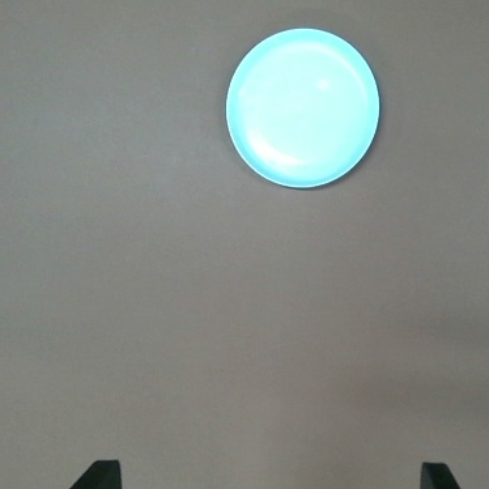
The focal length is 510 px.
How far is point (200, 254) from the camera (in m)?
0.66
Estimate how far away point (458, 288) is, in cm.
64.7
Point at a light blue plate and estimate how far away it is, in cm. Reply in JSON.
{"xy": [302, 103], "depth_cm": 61.9}
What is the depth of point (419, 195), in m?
0.63
